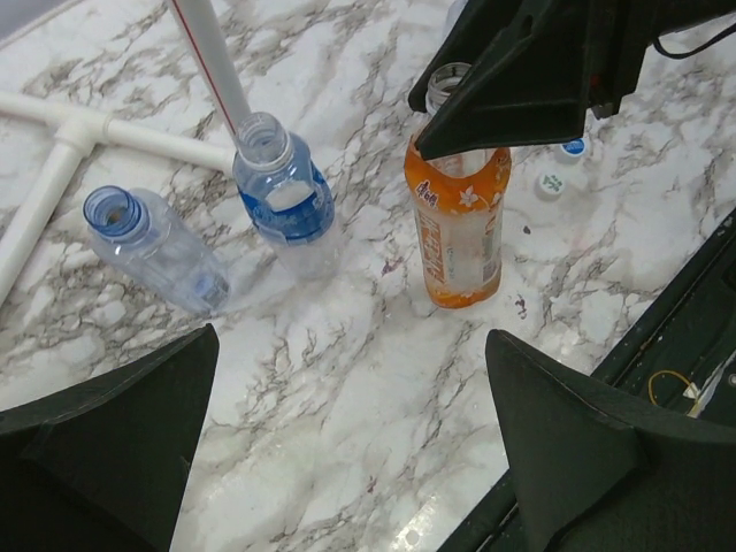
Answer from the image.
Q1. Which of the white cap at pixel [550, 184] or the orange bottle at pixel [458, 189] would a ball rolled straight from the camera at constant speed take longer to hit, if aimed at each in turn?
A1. The white cap

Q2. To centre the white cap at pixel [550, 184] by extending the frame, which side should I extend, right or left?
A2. Right

